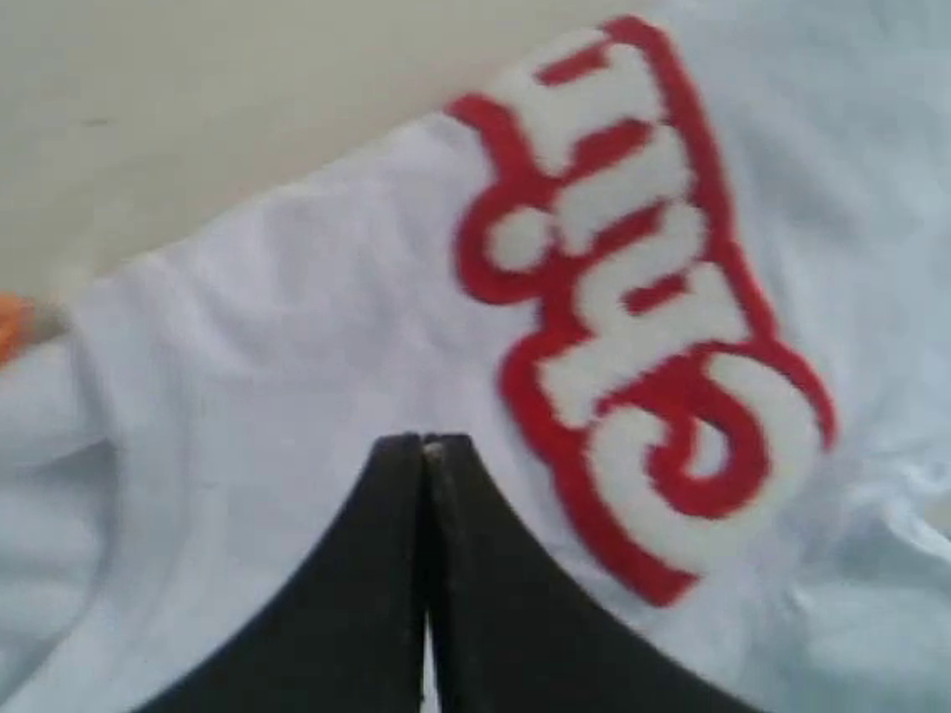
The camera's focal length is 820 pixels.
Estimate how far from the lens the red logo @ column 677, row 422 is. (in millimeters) 259 millimeters
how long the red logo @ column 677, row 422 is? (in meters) 0.165 meters
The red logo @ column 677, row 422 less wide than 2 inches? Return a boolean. False
